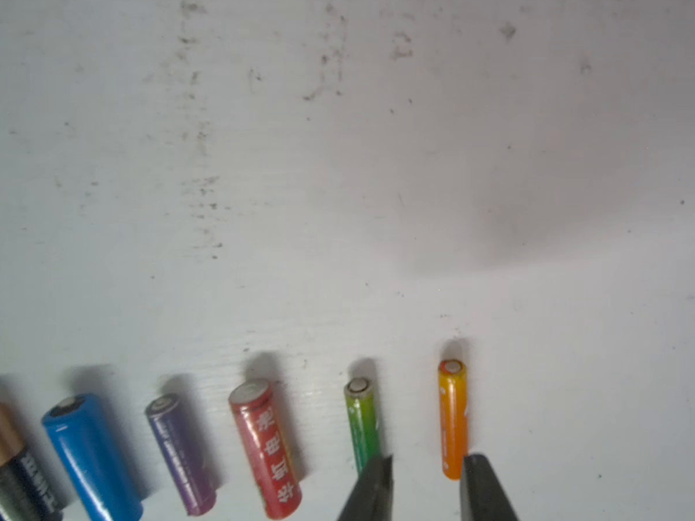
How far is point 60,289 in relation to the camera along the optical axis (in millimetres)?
140

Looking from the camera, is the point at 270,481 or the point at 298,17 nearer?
the point at 298,17

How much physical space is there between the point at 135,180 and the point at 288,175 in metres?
0.044

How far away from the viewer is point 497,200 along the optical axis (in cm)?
11.8

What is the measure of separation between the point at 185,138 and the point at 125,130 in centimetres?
1.6

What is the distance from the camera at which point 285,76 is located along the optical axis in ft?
0.373

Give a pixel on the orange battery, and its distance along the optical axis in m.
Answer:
(453, 420), 0.135 m

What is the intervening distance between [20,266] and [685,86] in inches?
8.24

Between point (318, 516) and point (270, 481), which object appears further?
point (318, 516)

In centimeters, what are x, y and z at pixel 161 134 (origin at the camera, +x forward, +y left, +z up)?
(12.2, 5.1, 3.4)

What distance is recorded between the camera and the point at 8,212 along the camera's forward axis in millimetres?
134

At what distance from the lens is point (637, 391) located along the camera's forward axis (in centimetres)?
13.5

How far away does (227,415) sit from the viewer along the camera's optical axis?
0.151m

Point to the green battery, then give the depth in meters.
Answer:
(363, 420), 0.136 meters

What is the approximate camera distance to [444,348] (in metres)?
0.136

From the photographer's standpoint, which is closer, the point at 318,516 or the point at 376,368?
the point at 376,368

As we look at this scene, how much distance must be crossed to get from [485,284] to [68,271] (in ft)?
0.433

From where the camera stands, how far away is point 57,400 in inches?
6.07

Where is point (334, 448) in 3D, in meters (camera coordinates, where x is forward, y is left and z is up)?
(0.152, 0.003, -0.067)
